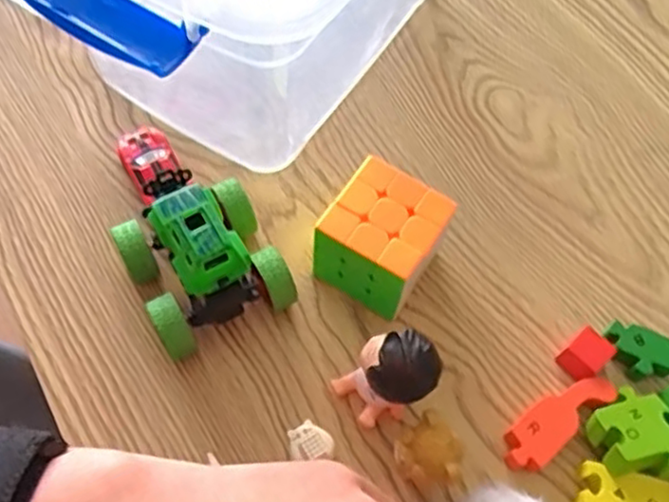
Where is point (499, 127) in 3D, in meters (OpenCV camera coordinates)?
(0.111, -0.083, 0.465)

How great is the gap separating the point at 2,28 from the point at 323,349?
12.39 inches

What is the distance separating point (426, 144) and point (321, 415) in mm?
191

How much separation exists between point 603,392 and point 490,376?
0.194ft

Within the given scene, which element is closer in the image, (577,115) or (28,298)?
(28,298)

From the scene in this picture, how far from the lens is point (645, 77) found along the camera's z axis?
49.4 cm

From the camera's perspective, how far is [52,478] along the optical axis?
22.0cm

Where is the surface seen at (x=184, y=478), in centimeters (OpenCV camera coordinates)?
(-5.1, 7.8, 23.5)

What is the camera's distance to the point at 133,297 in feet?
1.288

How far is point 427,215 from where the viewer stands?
14.30 inches

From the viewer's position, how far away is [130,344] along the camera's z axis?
0.379 meters

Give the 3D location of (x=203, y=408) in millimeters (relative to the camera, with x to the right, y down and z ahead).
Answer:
(-71, 86, 374)

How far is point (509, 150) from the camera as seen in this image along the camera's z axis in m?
0.457

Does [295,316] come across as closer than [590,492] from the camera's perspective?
No

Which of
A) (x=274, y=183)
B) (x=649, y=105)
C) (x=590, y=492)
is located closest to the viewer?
(x=590, y=492)

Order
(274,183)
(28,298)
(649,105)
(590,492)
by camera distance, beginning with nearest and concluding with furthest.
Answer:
(590,492) → (28,298) → (274,183) → (649,105)

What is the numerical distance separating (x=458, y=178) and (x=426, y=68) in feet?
0.307

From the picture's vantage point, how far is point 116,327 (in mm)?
382

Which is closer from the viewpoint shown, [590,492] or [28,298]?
[590,492]

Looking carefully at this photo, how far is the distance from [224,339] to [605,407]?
0.206 m

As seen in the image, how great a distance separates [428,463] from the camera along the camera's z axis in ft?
1.058

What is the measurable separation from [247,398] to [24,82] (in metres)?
0.261

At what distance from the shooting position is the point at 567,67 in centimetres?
49.0
